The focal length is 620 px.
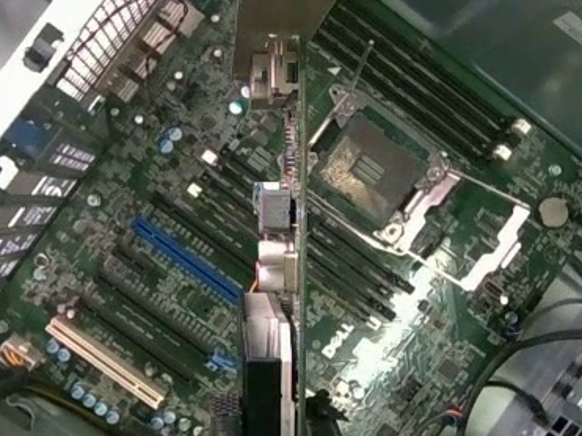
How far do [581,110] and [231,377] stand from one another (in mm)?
264

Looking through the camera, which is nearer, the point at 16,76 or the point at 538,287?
the point at 16,76

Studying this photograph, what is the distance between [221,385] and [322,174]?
15.0 cm

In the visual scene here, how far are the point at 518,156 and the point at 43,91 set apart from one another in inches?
11.85

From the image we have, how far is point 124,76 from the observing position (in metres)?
0.368

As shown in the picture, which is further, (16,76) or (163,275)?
(163,275)

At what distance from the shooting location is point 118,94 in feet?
1.216

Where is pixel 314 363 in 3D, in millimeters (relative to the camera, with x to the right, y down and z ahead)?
(15, 94, 402)

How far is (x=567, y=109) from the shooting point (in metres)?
0.377

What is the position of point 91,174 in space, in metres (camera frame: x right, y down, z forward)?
(-0.127, -0.028, 0.386)

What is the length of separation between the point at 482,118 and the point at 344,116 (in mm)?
90

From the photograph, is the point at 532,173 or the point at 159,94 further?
the point at 532,173

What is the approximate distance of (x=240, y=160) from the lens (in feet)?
1.287

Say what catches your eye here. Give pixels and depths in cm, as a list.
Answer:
- CPU socket (371, 163): 40.3 cm

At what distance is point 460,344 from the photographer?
1.354ft

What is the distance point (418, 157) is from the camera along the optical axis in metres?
0.406

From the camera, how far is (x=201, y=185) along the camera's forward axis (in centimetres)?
38.9

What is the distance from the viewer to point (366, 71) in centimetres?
39.9
